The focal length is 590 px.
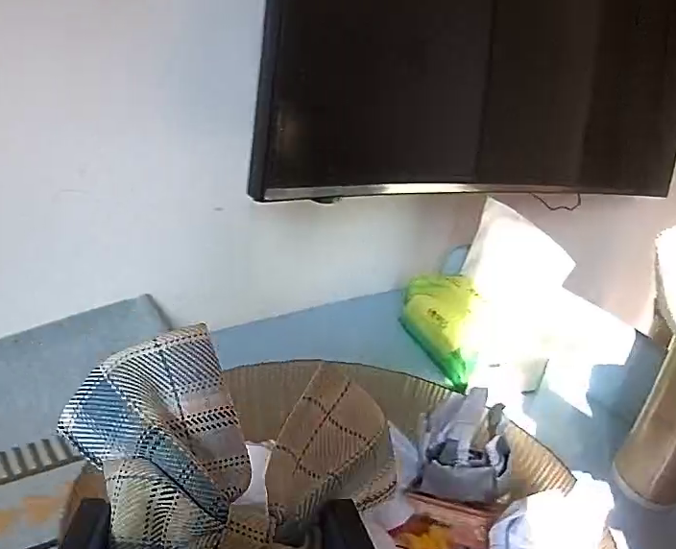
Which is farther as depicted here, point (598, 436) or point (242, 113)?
point (598, 436)

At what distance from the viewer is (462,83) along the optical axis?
454mm

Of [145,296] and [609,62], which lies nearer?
[145,296]

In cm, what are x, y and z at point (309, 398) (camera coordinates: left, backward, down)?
(0.6, -12.9, 2.7)

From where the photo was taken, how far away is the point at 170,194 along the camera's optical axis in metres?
0.430

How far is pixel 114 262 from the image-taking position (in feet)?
1.373

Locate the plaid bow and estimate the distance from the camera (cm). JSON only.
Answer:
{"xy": [219, 489], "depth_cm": 10.8}

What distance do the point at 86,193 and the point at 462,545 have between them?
32.5 centimetres

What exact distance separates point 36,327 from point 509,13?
1.525ft

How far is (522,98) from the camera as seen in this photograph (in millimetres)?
525

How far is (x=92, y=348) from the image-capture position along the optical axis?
15.91 inches

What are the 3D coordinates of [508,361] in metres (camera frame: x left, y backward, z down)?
(-0.151, -0.498, 0.071)

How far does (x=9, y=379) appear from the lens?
1.183ft

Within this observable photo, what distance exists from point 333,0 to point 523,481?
1.005 feet

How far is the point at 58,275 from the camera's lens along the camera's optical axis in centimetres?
38.9

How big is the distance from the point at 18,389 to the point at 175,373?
309 mm

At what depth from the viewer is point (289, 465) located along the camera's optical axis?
0.117 metres

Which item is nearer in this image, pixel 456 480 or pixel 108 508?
pixel 108 508
